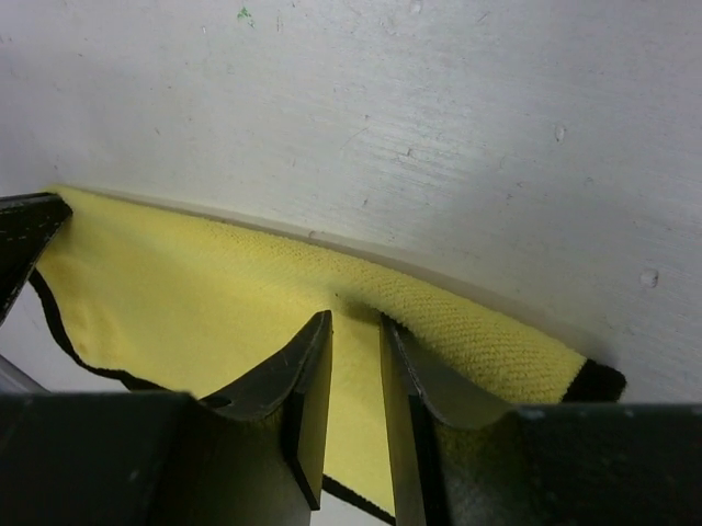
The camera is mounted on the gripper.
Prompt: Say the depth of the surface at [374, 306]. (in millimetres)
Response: 143 mm

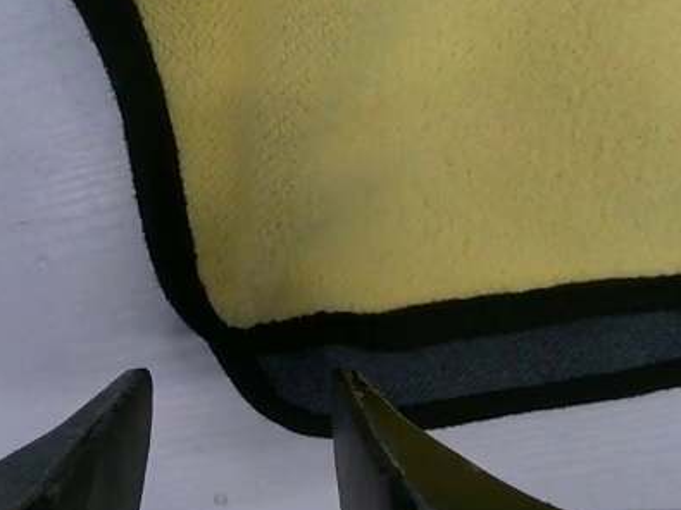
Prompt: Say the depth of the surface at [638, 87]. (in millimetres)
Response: 139 mm

